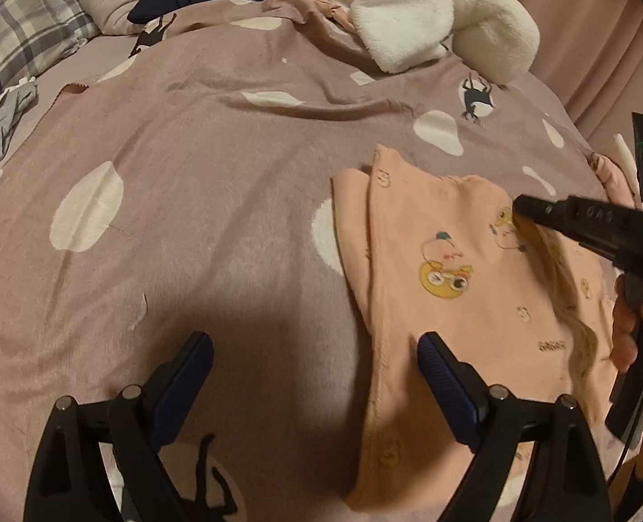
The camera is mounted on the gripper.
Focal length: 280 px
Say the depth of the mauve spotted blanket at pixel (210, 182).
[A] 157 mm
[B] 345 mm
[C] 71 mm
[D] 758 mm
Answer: A
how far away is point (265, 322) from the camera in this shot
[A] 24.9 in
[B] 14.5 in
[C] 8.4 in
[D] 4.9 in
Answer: D
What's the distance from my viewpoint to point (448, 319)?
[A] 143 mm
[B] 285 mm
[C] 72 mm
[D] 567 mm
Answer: A
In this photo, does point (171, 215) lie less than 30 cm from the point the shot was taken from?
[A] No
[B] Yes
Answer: B
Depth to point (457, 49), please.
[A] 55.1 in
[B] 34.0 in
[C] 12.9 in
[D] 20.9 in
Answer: C
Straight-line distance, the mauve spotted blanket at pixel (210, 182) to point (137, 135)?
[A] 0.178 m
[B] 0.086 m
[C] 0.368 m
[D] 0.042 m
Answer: B
